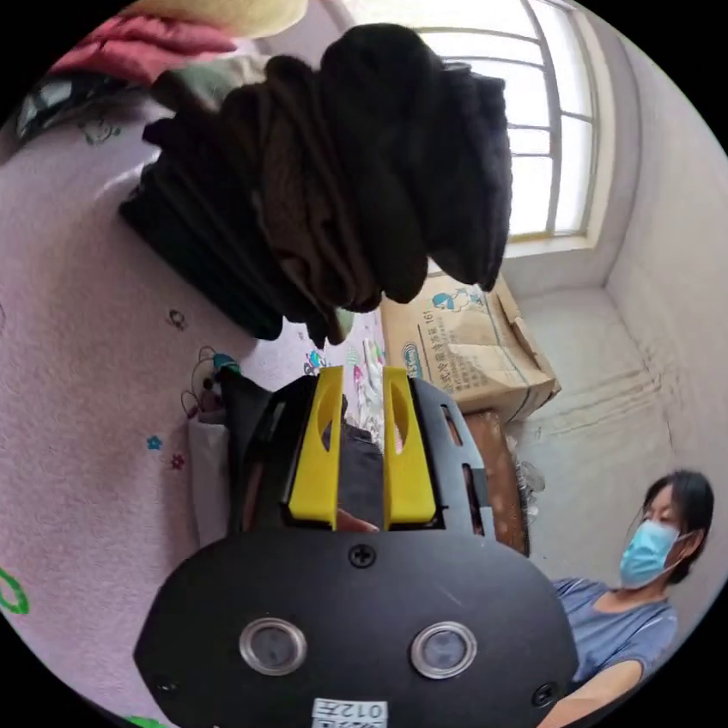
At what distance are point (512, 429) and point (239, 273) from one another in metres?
2.032

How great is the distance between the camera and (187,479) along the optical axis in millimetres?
186

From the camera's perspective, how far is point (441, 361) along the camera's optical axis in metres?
1.377

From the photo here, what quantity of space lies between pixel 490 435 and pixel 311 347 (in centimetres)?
111.5

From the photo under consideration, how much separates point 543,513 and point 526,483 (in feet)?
2.260

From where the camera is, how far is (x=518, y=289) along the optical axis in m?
2.117

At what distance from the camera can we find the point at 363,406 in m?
0.793

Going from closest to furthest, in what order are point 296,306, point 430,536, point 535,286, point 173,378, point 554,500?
point 430,536 → point 173,378 → point 296,306 → point 554,500 → point 535,286

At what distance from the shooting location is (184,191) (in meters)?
0.156

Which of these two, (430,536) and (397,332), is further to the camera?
(397,332)

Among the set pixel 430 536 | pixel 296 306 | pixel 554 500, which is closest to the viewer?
pixel 430 536

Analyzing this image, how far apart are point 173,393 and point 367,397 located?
68.7 cm

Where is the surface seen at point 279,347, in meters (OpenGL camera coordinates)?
(-0.153, 0.031, -0.420)

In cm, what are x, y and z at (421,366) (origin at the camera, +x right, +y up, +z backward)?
(33.7, -1.1, -140.2)

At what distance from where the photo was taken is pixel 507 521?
0.929 m

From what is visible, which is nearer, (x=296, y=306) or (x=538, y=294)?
(x=296, y=306)

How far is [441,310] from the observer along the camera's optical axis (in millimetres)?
1586

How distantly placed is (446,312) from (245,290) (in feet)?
4.875

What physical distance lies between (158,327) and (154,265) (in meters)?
0.074

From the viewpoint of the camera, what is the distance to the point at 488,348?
139.6cm

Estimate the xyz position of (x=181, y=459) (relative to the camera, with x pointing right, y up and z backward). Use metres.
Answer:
(-0.183, -0.095, -0.188)

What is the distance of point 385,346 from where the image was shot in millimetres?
1576
